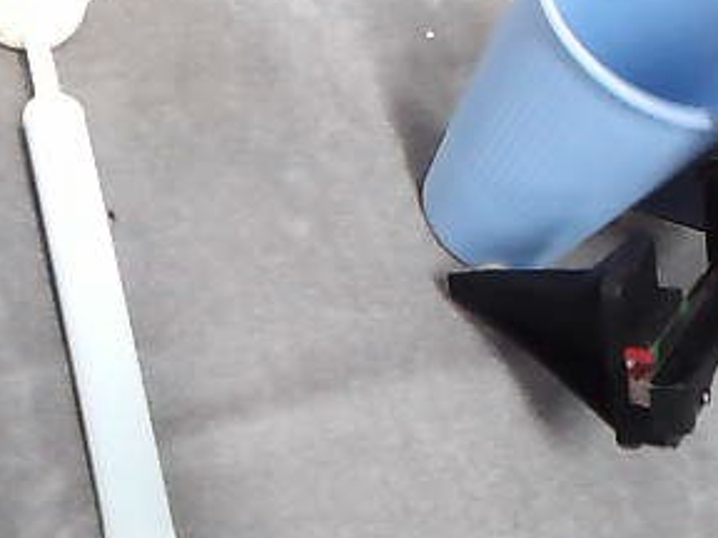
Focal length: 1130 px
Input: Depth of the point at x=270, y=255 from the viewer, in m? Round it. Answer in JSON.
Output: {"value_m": 0.38}
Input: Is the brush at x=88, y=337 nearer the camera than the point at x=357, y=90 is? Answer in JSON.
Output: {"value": true}
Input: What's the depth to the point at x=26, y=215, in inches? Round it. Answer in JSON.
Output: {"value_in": 14}
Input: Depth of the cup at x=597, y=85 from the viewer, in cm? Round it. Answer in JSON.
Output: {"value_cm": 32}
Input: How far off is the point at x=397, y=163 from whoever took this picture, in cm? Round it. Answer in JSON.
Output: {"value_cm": 42}
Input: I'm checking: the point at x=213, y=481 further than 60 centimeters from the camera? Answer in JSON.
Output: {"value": false}
